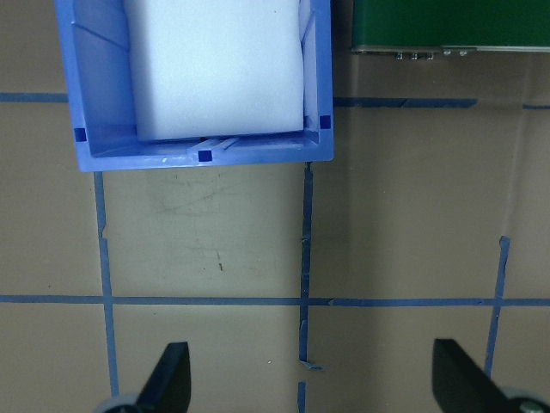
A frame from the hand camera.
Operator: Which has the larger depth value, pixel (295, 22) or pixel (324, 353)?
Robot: pixel (324, 353)
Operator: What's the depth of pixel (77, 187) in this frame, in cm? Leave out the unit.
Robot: 46
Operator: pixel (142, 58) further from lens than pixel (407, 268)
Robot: no
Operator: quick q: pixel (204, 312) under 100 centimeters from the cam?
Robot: yes
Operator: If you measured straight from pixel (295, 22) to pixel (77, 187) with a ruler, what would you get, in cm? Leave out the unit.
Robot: 30
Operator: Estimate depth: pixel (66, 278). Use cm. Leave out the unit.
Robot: 48
